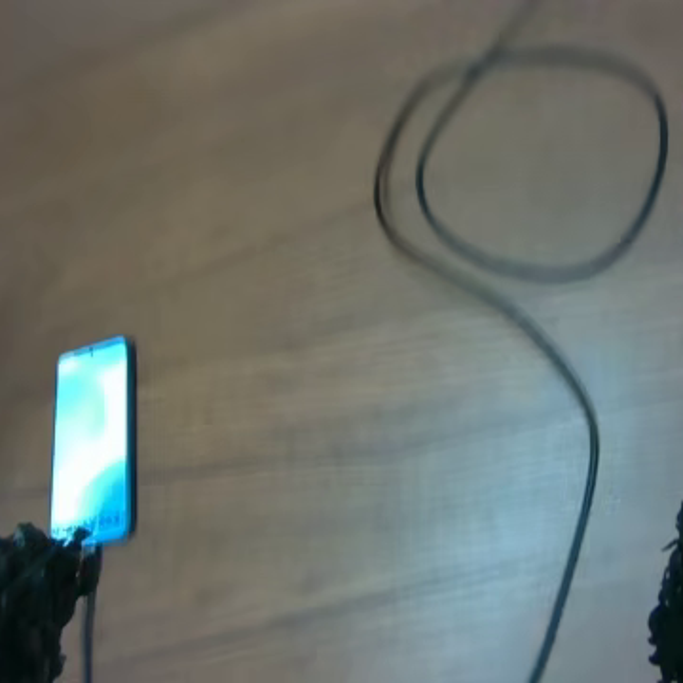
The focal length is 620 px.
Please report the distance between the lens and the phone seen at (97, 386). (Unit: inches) 19.6 inches
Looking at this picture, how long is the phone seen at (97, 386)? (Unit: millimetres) 160 millimetres
